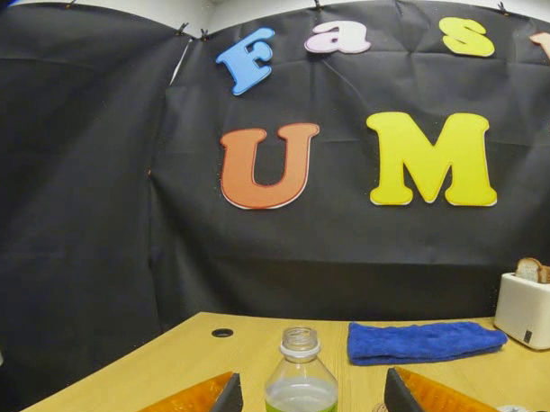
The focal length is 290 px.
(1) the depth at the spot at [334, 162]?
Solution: ~71 centimetres.
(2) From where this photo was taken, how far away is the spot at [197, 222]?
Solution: ~79 centimetres.
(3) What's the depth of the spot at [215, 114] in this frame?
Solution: ~89 centimetres.
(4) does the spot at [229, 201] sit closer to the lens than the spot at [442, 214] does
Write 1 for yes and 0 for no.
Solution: 0
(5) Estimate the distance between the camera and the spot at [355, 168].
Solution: ~69 centimetres.
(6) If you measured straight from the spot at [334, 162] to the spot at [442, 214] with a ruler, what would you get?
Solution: ~31 centimetres.
